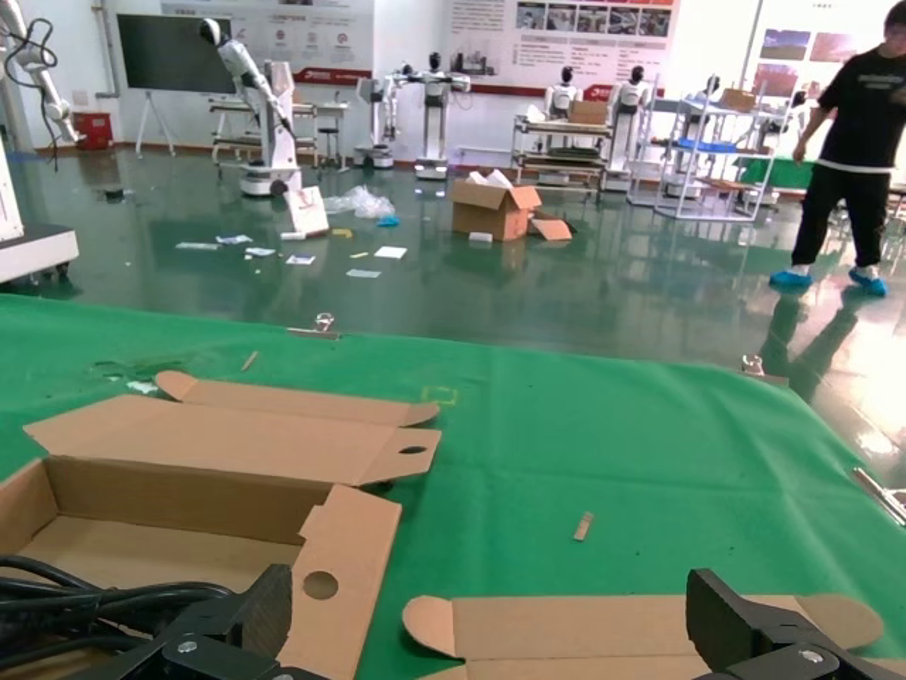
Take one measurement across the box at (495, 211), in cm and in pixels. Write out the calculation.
Actual size ≈ 55.0 cm
Edge pixels: (453, 207), (526, 215)
Apparent size = √((526 − 453)² + (215 − 207)²) = 73 px
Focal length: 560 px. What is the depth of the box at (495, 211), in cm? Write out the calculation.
Depth = focal length × actual size / apparent size = 560 × 55.0 / 73 = 421.9 cm
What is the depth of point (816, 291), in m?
3.470
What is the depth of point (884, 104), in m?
2.802
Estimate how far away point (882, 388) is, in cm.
235.4
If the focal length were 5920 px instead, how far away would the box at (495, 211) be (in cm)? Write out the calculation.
Depth = focal length × actual size / apparent size = 5920 × 55.0 / 73 = 4460.3 cm
